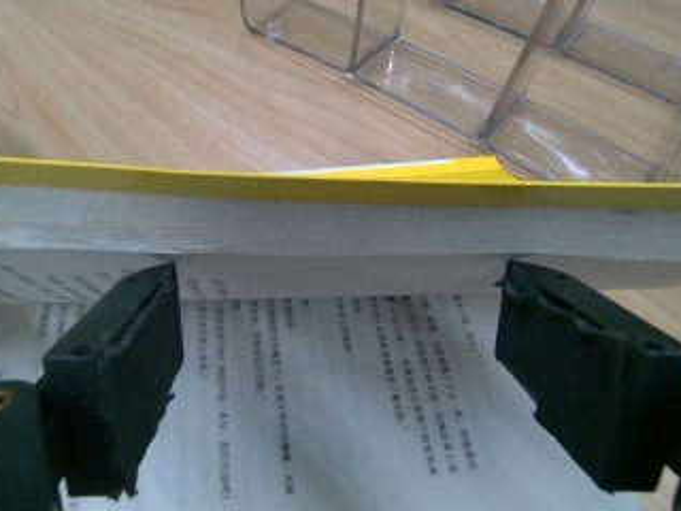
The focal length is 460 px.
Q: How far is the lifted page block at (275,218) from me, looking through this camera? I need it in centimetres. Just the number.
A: 8.5
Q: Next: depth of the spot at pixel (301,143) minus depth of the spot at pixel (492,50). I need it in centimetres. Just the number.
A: -5.3
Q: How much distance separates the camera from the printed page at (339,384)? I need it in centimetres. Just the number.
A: 17.1
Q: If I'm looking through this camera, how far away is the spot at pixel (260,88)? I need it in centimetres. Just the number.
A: 25.3
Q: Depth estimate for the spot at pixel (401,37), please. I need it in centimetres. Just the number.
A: 28.6
